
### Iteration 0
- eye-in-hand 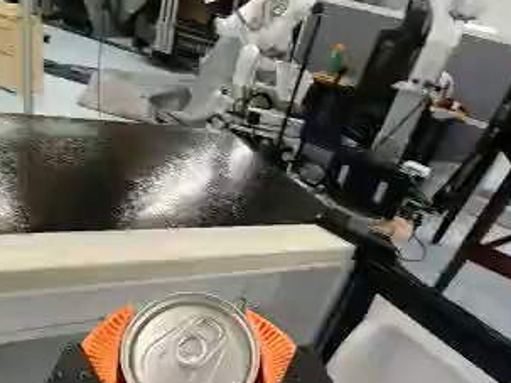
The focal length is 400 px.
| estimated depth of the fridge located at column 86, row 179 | 18.1 inches |
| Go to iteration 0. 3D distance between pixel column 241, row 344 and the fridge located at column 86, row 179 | 14.1 inches |
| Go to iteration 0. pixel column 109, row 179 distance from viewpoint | 18.6 inches |

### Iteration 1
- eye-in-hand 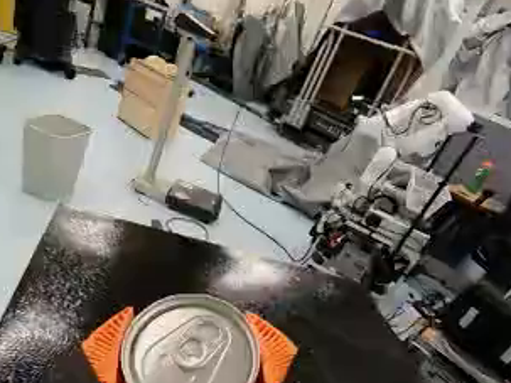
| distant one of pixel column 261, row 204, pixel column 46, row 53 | pixel column 46, row 53 |
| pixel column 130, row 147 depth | 133.0 inches |
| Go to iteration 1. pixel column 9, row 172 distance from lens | 85.1 inches |
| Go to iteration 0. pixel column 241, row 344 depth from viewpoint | 6.7 inches |
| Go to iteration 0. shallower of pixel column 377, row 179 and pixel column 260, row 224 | pixel column 260, row 224 |
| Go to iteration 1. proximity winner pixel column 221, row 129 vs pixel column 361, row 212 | pixel column 361, row 212 |
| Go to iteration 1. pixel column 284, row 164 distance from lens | 163.7 inches |
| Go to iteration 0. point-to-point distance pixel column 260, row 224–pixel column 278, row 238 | 1.3 inches |
